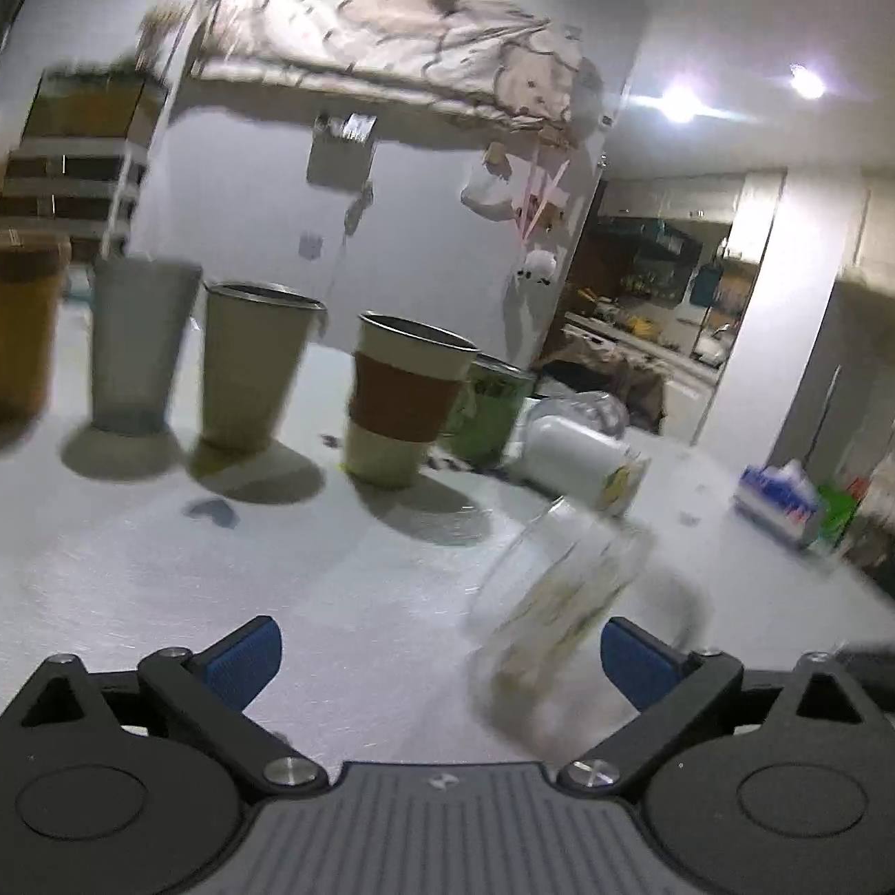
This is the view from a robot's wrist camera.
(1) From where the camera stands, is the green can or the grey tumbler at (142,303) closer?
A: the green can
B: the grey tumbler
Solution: B
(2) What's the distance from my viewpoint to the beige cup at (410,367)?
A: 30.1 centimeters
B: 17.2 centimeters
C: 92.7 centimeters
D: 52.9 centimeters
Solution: A
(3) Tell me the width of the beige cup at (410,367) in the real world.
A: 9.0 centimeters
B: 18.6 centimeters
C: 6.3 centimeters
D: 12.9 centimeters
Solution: C
